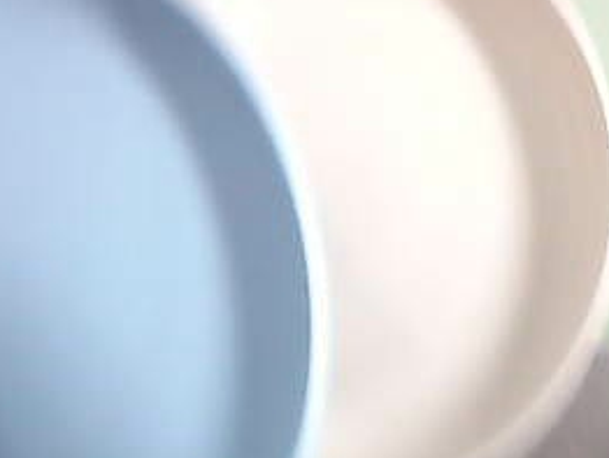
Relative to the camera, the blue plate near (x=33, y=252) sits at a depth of 31.8 cm.
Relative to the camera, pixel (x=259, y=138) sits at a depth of 26.3 cm.
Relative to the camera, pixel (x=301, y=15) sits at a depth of 37.7 cm.
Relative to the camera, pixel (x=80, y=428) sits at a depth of 30.6 cm.
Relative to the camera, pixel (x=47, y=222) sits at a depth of 31.5 cm.
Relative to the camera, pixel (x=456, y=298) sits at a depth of 34.7 cm.
